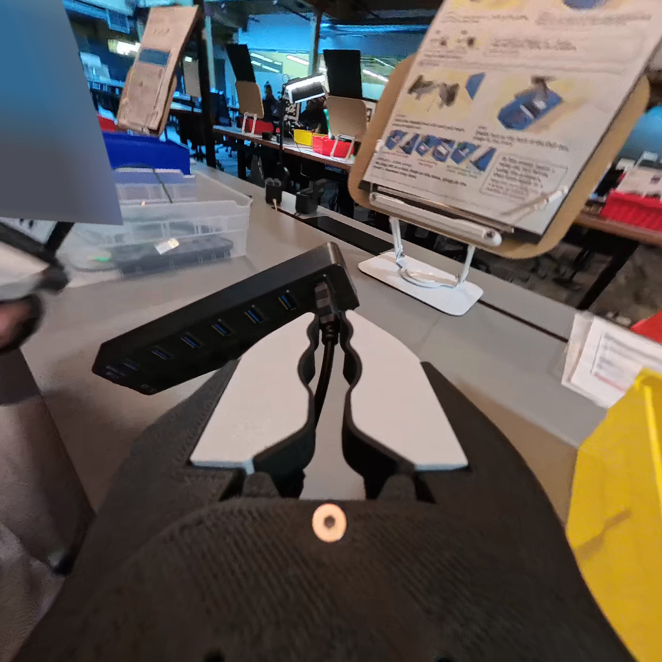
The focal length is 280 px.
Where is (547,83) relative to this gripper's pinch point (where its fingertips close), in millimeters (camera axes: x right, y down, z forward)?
(276, -309, 209)

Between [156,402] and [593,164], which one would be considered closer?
[156,402]

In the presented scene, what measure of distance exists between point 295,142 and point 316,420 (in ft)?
10.095

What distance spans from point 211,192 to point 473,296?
0.556m

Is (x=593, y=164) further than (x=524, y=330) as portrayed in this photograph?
No

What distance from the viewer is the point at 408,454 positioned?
0.067 meters

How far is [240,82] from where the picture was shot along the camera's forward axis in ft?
7.806

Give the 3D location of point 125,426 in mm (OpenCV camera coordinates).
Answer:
(-175, 81, 236)

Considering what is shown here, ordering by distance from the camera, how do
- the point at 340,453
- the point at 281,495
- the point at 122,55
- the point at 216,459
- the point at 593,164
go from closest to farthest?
the point at 216,459, the point at 281,495, the point at 340,453, the point at 593,164, the point at 122,55

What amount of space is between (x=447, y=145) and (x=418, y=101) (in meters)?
0.093

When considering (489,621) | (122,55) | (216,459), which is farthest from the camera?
(122,55)

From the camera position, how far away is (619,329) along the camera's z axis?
532 millimetres

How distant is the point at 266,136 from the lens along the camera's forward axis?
243.6 cm

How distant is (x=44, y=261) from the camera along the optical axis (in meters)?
0.189

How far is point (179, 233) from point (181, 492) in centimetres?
45.8

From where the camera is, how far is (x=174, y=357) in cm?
18.1

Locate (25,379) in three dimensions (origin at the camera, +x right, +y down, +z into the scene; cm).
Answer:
(-31.5, 5.0, 28.6)

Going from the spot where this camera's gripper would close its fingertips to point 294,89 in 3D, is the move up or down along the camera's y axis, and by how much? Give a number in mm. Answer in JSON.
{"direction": "up", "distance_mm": 1702}

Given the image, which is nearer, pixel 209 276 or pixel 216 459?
pixel 216 459

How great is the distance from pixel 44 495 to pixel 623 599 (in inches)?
18.22

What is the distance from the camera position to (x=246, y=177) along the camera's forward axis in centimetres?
339.8

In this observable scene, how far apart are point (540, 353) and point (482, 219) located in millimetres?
223

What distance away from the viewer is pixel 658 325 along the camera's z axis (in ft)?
6.707

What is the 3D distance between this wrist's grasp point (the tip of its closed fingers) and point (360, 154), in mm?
460

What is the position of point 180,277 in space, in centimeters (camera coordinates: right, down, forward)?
(-23.6, -8.4, 43.6)

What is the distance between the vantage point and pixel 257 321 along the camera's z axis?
0.167m

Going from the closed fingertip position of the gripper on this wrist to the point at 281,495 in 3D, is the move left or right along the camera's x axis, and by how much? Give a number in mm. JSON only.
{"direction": "left", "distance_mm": 37}
